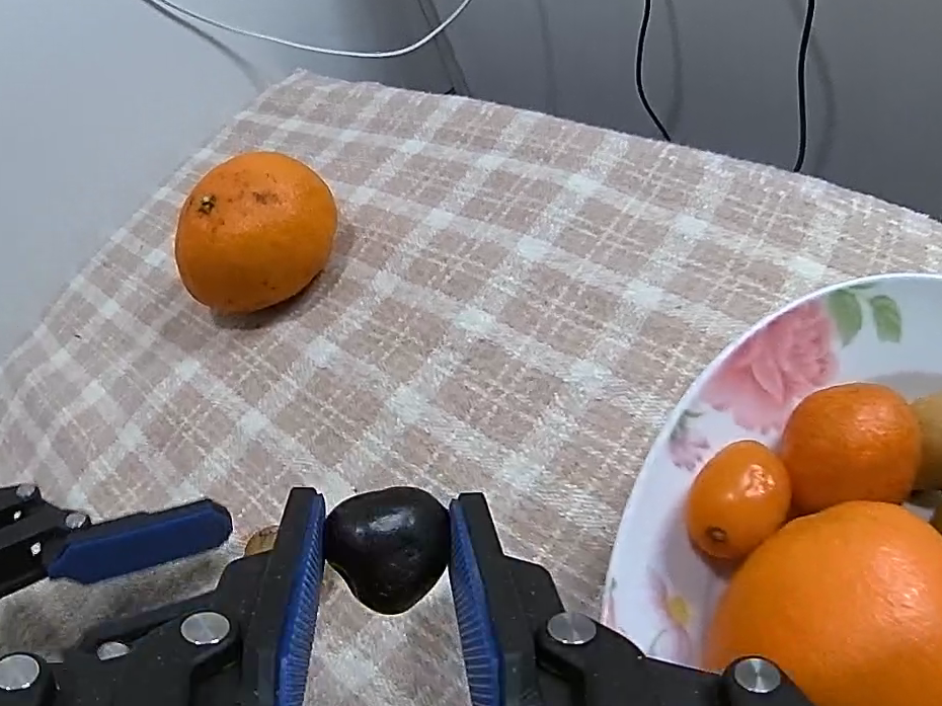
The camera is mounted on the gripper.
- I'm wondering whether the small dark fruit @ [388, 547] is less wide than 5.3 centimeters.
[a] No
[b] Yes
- [b]
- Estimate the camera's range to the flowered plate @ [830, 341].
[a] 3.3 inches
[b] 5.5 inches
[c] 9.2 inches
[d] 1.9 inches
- [b]
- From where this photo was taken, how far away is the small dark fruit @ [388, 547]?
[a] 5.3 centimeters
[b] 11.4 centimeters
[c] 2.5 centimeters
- [b]
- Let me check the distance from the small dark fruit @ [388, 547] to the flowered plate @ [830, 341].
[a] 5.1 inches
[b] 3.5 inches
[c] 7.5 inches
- [a]
